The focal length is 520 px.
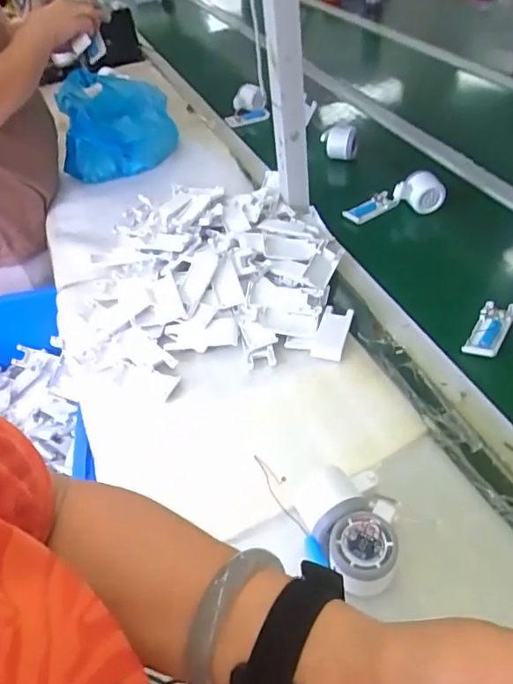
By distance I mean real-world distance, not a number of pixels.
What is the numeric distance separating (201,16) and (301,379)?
82.64 inches

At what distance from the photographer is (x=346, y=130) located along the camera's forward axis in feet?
3.613

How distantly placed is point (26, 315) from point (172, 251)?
34.1cm

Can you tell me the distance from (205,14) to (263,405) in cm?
213.0

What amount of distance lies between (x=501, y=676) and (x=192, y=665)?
0.459ft

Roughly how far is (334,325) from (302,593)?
1.604ft

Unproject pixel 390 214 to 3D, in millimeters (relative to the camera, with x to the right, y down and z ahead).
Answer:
(242, -229, 942)

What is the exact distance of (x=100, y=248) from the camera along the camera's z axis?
880 millimetres

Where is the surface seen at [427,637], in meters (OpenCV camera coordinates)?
(0.064, 0.111, 0.197)

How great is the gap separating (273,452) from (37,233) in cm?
71.8

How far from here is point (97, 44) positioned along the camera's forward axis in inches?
36.61

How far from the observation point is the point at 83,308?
77.8 cm

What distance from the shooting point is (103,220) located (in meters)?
0.949

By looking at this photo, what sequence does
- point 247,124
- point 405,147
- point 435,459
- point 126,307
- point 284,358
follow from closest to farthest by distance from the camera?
1. point 435,459
2. point 284,358
3. point 126,307
4. point 405,147
5. point 247,124

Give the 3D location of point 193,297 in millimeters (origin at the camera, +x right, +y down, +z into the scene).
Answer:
(-89, -63, 739)

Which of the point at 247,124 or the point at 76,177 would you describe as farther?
the point at 247,124

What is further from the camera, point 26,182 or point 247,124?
point 247,124

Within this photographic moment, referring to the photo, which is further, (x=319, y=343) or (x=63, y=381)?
(x=63, y=381)

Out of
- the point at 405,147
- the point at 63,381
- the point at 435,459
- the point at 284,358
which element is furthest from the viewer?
the point at 405,147

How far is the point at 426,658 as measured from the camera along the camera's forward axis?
0.189 meters

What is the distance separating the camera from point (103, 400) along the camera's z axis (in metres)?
0.668

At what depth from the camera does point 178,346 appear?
2.319 feet

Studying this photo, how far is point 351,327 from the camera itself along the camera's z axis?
71.8cm
